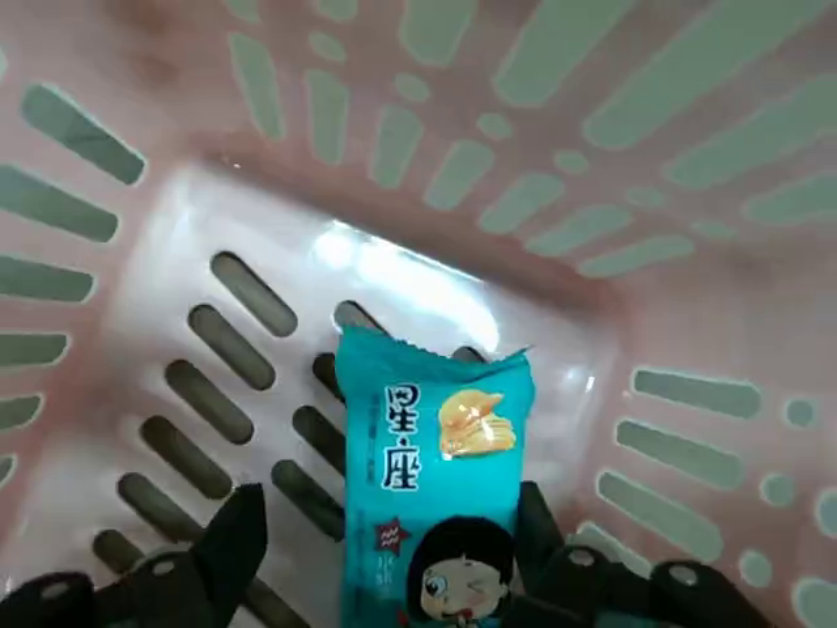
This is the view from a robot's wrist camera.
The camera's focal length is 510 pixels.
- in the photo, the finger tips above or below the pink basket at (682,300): Below
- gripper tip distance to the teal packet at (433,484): 4.0 cm
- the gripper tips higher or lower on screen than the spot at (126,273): Lower
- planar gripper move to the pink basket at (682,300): Right: 7.6 cm / up: 6.1 cm
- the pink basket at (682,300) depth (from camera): 13.0 cm
